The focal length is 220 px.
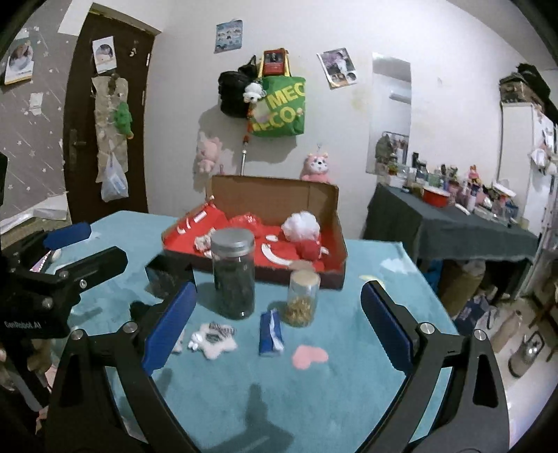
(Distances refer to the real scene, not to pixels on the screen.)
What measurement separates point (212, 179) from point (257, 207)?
6.10 inches

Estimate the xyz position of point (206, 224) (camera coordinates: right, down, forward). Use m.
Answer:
(-0.182, 0.007, 0.535)

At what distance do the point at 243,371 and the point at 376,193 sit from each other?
1.366m

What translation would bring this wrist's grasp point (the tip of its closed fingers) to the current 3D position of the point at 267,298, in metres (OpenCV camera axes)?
(-0.017, 0.089, 0.209)

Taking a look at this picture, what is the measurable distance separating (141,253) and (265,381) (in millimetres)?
390

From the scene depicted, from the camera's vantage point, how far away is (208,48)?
1.136 meters

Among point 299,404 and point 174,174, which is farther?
point 174,174

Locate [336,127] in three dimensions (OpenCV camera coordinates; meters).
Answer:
(0.377, -0.606, 1.249)

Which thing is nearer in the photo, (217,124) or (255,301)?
(255,301)

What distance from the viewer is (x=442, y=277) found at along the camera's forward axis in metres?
1.087

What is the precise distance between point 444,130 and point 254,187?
146.9cm

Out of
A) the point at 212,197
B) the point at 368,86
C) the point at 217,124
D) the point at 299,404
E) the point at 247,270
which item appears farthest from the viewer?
the point at 217,124

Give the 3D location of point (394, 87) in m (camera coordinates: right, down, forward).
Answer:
(0.776, -0.898, 1.066)

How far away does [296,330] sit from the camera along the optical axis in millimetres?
276

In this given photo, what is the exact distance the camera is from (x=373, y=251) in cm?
51.1

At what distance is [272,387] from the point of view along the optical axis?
18.8 cm

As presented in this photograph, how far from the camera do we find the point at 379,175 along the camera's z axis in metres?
1.306

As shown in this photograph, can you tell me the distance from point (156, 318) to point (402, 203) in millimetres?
1065

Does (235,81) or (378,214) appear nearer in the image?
(235,81)

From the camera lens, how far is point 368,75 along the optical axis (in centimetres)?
107.4

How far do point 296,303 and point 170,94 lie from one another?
68.11 inches

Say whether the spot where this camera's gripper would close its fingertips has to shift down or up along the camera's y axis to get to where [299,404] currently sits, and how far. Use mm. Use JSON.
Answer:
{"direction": "down", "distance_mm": 158}

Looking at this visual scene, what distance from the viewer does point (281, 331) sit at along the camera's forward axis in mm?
262

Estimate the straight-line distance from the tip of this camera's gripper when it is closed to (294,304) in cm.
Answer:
15.9

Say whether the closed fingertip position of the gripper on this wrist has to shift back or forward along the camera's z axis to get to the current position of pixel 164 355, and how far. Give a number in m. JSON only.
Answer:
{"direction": "back", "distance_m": 0.062}

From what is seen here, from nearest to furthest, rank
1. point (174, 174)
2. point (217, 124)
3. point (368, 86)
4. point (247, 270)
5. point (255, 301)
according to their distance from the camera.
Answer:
point (247, 270) < point (255, 301) < point (368, 86) < point (217, 124) < point (174, 174)

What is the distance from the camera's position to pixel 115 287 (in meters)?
0.302
